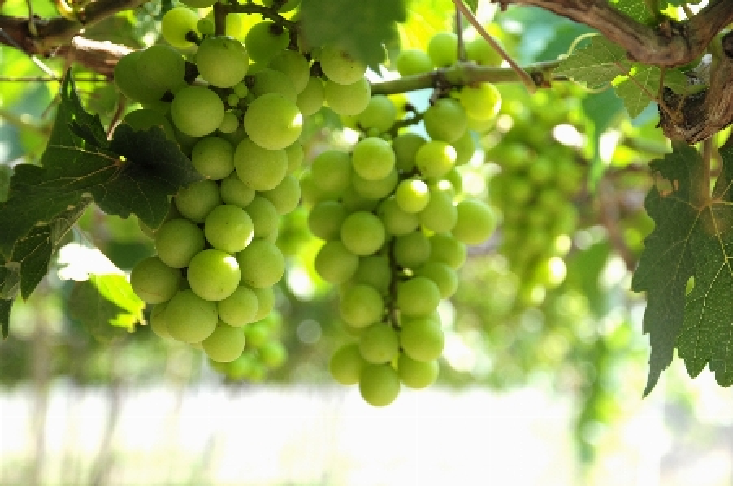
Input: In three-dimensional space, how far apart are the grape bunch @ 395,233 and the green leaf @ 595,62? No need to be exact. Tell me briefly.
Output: Somewhere around 14 cm.
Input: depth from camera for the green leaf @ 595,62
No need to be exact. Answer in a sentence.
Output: The green leaf @ 595,62 sits about 50 cm away.
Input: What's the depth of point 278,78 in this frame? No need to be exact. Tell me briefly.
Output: 48 cm, roughly.
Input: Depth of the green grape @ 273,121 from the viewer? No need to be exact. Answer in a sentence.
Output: I'd estimate 46 cm.
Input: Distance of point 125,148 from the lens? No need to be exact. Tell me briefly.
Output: Around 48 cm.
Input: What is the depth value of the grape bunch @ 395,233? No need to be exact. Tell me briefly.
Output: Looks like 60 cm.
